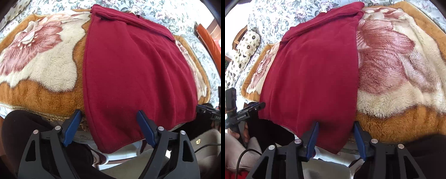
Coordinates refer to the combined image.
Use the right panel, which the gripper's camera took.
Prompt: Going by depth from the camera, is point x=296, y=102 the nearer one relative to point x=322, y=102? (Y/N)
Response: N

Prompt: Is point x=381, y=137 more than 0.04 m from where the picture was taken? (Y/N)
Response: Y

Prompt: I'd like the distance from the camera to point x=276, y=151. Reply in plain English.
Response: The scene depth at point x=276, y=151 is 0.054 m.

